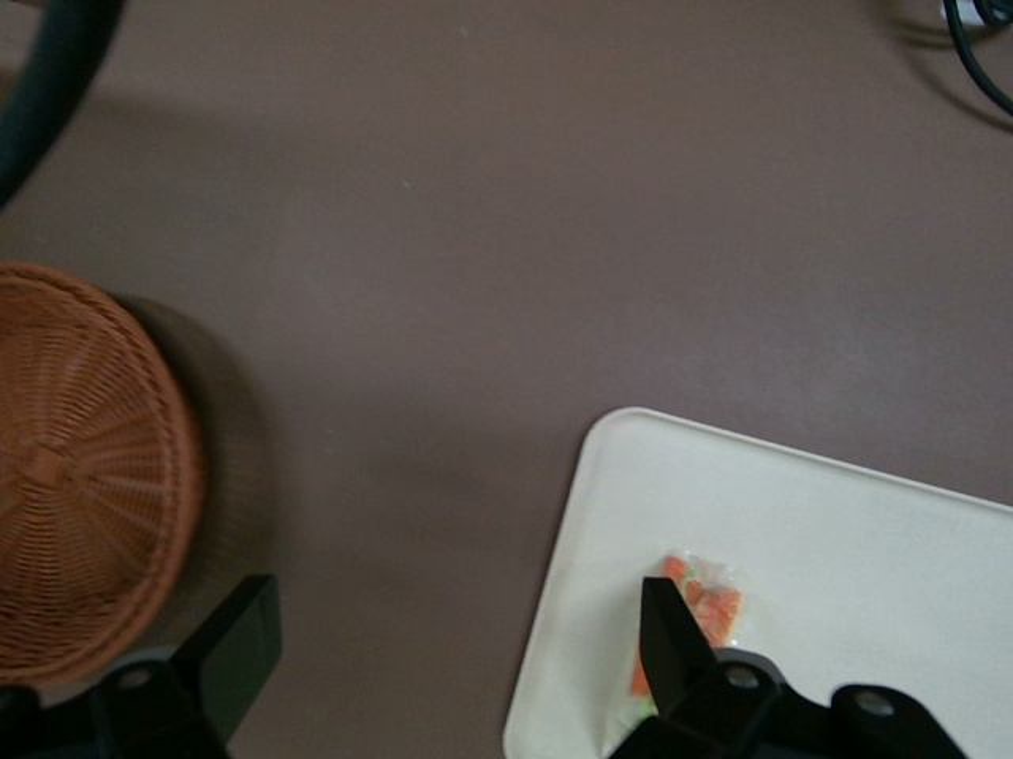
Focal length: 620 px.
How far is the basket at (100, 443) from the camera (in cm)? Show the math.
True size ~ 24.7 cm
Edge pixels: (102, 293), (102, 664)
Size in the image = 664 - 293 = 371 px
Depth = focal length * true size / size in the image = 620 * 24.7 / 371 = 41.3 cm
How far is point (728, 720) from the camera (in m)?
0.092
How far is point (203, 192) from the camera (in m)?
0.456
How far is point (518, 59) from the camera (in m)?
0.420
